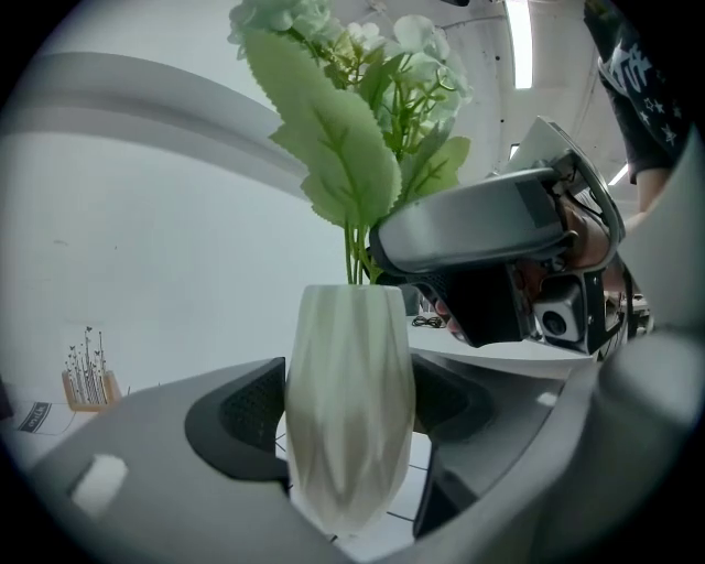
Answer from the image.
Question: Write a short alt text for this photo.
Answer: A gripper holds a white vase of artificial-looking flowers while another gripper is seen nearby.

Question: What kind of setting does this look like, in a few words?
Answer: An indoor room with white walls

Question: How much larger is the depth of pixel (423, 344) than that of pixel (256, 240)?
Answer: 15.7 cm

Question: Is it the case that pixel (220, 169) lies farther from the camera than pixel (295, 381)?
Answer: yes

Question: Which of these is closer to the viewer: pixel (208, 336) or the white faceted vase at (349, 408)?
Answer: the white faceted vase at (349, 408)

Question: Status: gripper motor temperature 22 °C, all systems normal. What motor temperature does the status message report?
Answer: The gripper motor temperature is reported as 22 °C.

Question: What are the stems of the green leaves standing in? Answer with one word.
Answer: Vase

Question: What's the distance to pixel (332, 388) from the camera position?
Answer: 6.2 cm

